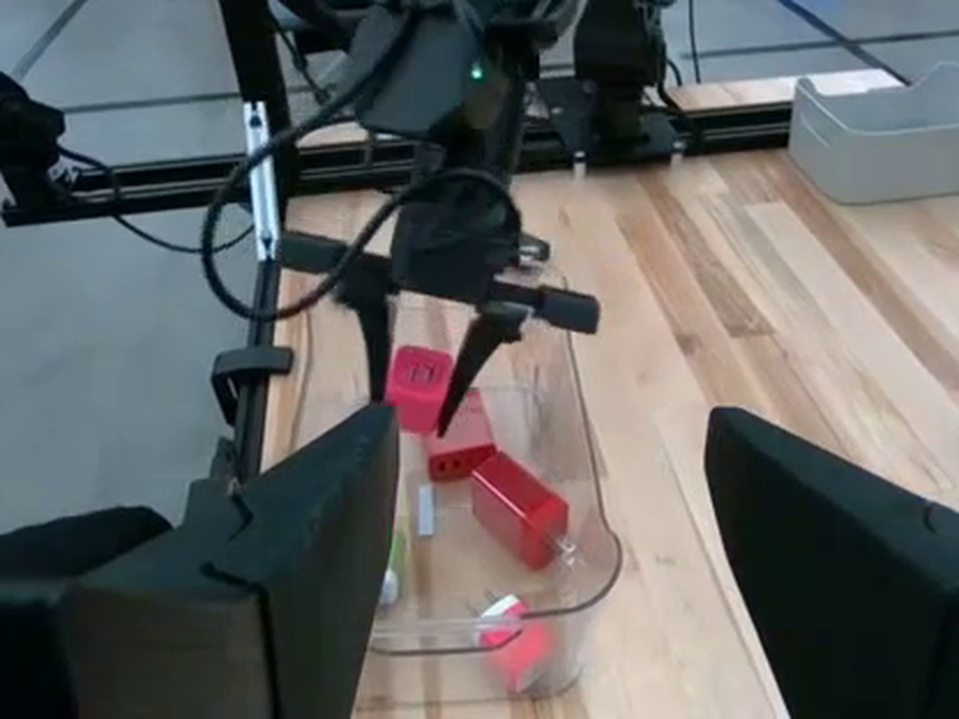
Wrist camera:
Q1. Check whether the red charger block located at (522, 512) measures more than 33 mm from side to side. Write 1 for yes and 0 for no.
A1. 1

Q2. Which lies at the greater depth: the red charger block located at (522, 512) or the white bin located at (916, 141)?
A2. The white bin.

